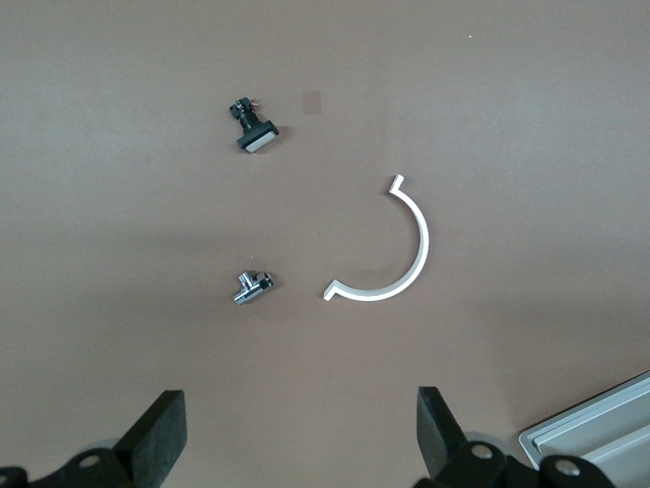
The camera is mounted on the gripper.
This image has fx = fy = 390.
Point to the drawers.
I can't see the drawers here.

Give a pixel on a white curved strip, and its distance along the optical axis in inches.
(x=423, y=247), 20.8 inches

